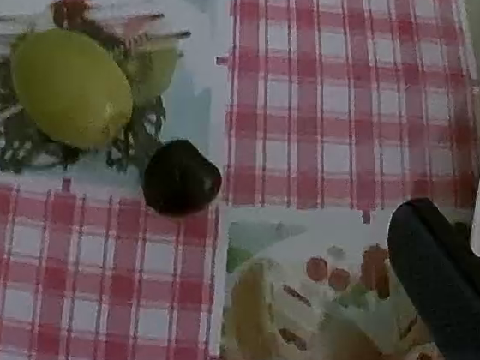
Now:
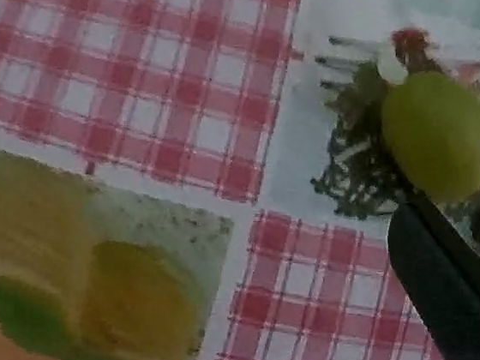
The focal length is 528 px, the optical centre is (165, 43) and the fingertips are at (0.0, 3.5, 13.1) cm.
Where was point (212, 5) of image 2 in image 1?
out of view
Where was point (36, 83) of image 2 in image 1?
out of view
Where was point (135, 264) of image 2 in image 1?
out of view
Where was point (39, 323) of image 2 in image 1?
out of view
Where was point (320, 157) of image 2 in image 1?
out of view
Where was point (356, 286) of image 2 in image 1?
[17, 236]
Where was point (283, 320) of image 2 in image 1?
out of view
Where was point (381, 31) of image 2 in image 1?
[41, 3]
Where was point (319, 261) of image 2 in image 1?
out of view
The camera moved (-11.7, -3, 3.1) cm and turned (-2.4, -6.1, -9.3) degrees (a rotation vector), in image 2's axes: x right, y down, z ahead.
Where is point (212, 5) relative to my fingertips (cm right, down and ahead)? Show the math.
Match in image 1: out of view, so can't triangulate
Depth ≈ 21.0 cm
Right of the camera = (x - centre x) · depth / focal length = (212 - 165) · 21.0 / 528 = 1.9 cm
Down from the camera = (y - centre y) · depth / focal length = (5 - 43) · 21.0 / 528 = -1.5 cm
Offset = (right, down, depth) - fingertips = (1.9, -1.5, 21.0) - (0.0, 3.5, 13.1) = (1.9, -5.0, 7.9) cm
Between the fingers? no
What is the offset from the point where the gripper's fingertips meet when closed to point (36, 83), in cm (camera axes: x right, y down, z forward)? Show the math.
Match in image 1: out of view, so can't triangulate
Depth ≈ 19.7 cm
Right of the camera = (x - centre x) · depth / focal length = (36 - 165) · 19.7 / 528 = -4.8 cm
Down from the camera = (y - centre y) · depth / focal length = (83 - 43) · 19.7 / 528 = 1.5 cm
Offset = (right, down, depth) - fingertips = (-4.8, 1.5, 19.7) - (0.0, 3.5, 13.1) = (-4.8, -2.0, 6.6) cm
Between the fingers? no
